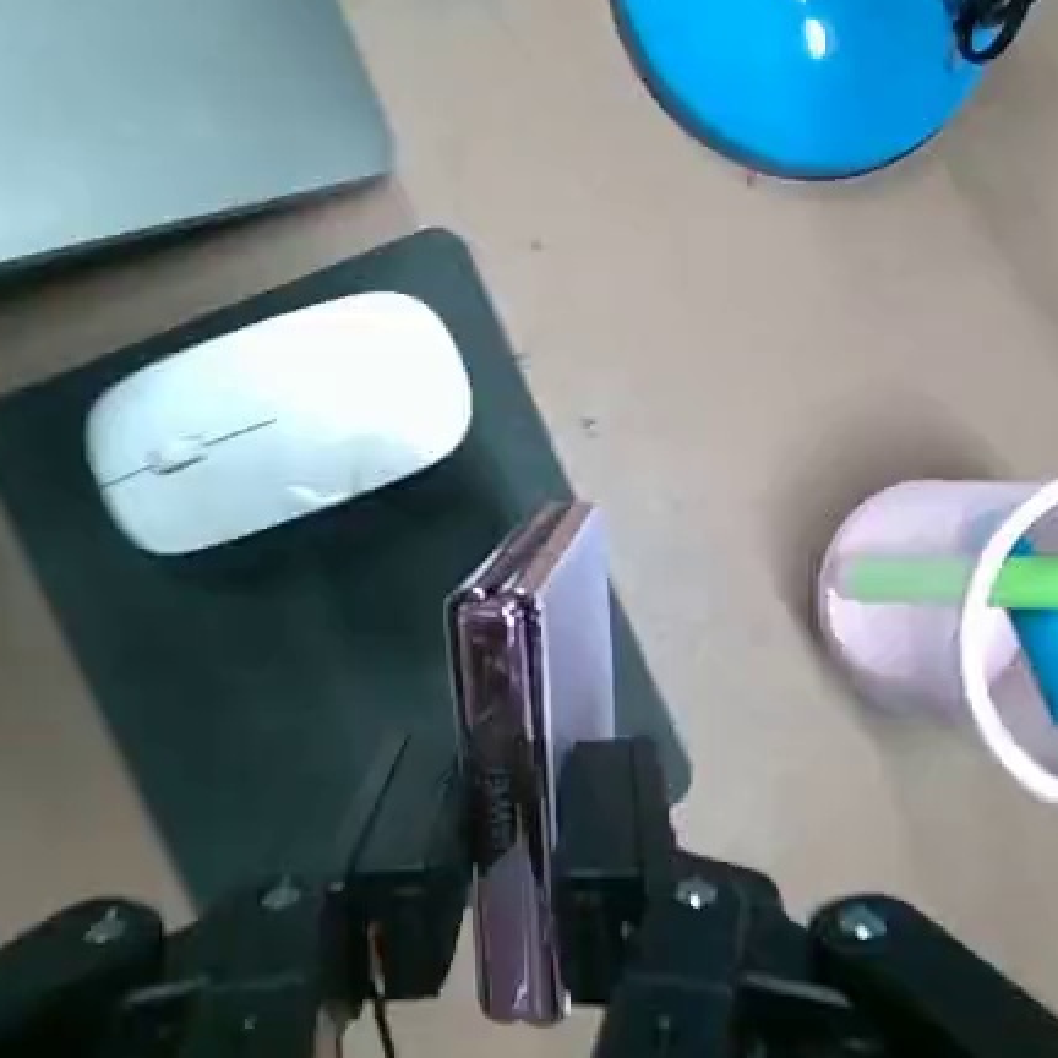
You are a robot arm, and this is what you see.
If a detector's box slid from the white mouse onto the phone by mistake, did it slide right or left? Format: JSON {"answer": "right"}
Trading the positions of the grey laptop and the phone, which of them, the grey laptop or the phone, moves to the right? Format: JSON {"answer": "the grey laptop"}
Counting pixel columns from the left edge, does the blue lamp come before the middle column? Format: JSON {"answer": "no"}
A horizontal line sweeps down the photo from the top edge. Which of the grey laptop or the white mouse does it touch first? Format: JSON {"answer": "the grey laptop"}
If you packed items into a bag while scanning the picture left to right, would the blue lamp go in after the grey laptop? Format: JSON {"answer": "yes"}
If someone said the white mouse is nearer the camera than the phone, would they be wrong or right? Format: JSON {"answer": "wrong"}
